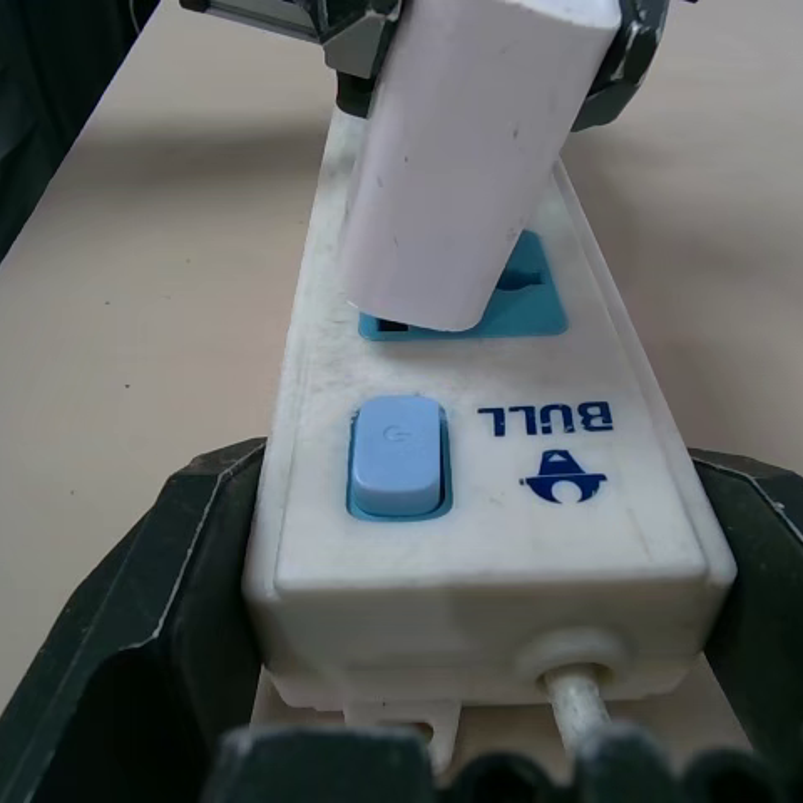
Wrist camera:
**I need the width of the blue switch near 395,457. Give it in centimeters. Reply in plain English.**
The width across the blue switch near 395,457 works out to 1.2 cm.

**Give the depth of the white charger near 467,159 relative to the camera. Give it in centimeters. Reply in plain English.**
Looking through the camera, the white charger near 467,159 is about 8.5 cm away.

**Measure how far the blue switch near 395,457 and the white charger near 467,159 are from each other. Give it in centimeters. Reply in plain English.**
From the blue switch near 395,457 to the white charger near 467,159 it is 4.0 cm.

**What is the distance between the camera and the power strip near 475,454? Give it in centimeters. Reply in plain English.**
The distance from the camera to the power strip near 475,454 is 8.4 cm.

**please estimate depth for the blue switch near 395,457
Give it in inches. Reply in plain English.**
The estimated depth of the blue switch near 395,457 from the camera is 3.2 in.

